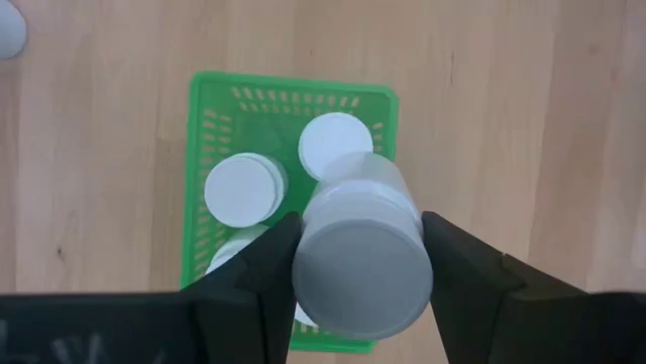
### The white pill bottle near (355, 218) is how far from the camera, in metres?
Approximately 0.08m.

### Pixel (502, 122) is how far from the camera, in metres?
Approximately 0.24m.

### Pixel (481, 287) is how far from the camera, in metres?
Approximately 0.07m.

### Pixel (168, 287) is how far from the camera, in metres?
Approximately 0.24m.

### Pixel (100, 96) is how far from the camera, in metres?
Approximately 0.23m.

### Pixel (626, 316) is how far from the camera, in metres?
Approximately 0.04m.

